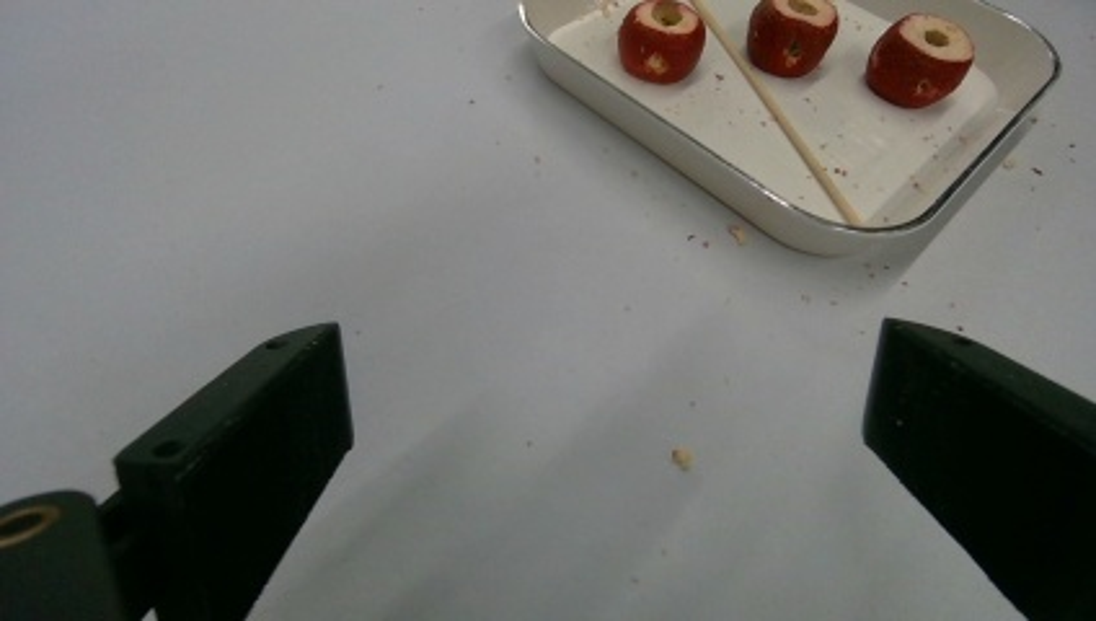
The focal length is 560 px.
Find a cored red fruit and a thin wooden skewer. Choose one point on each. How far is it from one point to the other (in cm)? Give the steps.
Cored red fruit: at (660, 34), depth ≈ 18.2 cm
Thin wooden skewer: at (779, 112), depth ≈ 18.9 cm
Offset across the image ≈ 4.8 cm
Depth offset = 18.9 - 18.2 = 0.7 cm
Total distance = √(offset across the image² + depth offset²) = √(4.8² + 0.7²) = 4.9 cm
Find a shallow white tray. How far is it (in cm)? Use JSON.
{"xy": [908, 159], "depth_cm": 18.3}
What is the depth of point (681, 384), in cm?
13.6
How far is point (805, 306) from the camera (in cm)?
15.1
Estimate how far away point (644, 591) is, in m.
0.110
